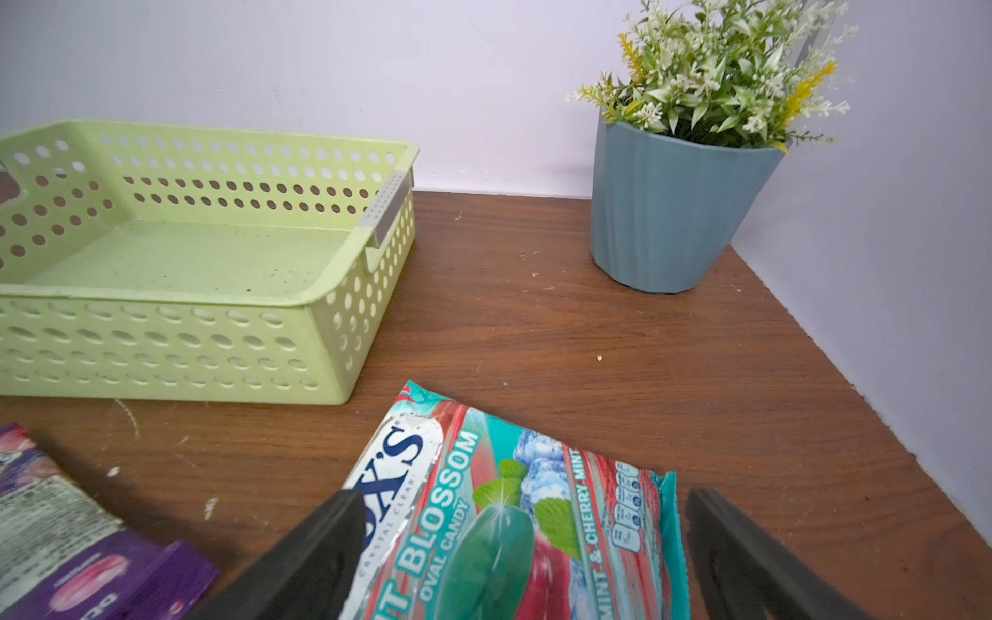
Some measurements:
Question: How far ahead, along the approach direction, is the basket at (204,254) from the gripper fingers?
Answer: 239 mm

Question: The basket at (204,254) right of the gripper? True or false?
Answer: false

